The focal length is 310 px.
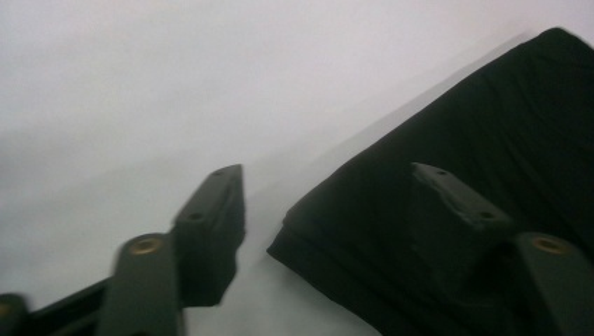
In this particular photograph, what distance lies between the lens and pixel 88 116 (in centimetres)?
12.8

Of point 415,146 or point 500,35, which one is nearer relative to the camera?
point 415,146

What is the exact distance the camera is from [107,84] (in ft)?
0.439

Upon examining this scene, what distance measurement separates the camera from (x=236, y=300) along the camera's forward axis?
0.391 ft

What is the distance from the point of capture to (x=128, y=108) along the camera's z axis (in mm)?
132

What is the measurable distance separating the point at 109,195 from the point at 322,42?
129 millimetres

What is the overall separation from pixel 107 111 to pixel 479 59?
0.699 ft

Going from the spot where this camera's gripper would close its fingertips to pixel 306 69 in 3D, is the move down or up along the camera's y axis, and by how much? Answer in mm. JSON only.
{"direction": "up", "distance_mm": 54}

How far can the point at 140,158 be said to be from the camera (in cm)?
12.7

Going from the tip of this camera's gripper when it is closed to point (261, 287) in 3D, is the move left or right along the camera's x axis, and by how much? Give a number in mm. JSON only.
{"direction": "left", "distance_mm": 24}

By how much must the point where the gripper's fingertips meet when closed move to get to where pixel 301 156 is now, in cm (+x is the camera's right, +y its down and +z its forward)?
(-0.8, -0.8, 3.3)

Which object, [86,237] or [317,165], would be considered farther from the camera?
[317,165]

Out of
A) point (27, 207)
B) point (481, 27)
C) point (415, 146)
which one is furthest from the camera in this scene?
point (481, 27)

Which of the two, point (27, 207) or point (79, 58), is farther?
point (79, 58)

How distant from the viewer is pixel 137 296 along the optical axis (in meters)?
0.052

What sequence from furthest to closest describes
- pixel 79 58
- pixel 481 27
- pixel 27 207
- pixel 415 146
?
pixel 481 27 > pixel 415 146 > pixel 79 58 > pixel 27 207

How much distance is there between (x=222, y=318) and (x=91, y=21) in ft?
0.477

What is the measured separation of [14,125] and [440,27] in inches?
9.03

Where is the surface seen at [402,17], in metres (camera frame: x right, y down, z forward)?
(0.066, -0.094, 0.189)

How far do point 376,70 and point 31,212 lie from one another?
17.0cm

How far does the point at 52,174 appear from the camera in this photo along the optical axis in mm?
118

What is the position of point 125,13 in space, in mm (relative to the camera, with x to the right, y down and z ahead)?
(-83, -75, 146)

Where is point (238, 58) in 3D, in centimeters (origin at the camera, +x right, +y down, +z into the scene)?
(-2.9, -5.6, 15.3)

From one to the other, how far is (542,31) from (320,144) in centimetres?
19.9

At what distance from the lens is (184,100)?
140mm

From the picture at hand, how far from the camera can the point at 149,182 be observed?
12.5 cm

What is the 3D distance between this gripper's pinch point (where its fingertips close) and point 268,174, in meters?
0.035
